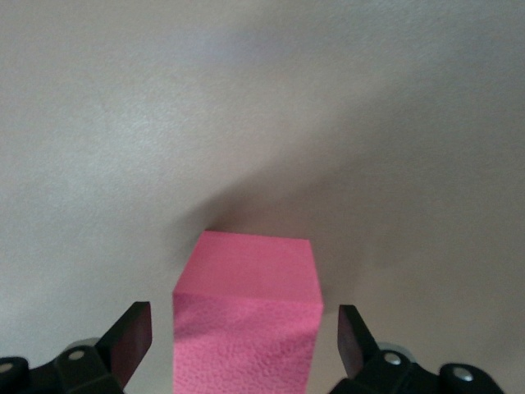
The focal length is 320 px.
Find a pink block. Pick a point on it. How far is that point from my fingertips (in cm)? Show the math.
Where the fingertips would meet: at (245, 320), depth: about 16.4 cm
Pink block: at (246, 320), depth: about 13.0 cm
Forward = object depth - fingertip depth = 13.0 - 16.4 = -3.4 cm
Right of the fingertips: about 0.3 cm
Down from the fingertips: about -1.3 cm
Total distance = sqrt(forward^2 + right^2 + down^2) = sqrt((-3.4)^2 + 0.3^2 + (-1.3)^2) = 3.7 cm
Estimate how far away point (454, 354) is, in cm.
21.0
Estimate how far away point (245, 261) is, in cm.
15.4
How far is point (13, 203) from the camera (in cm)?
17.8
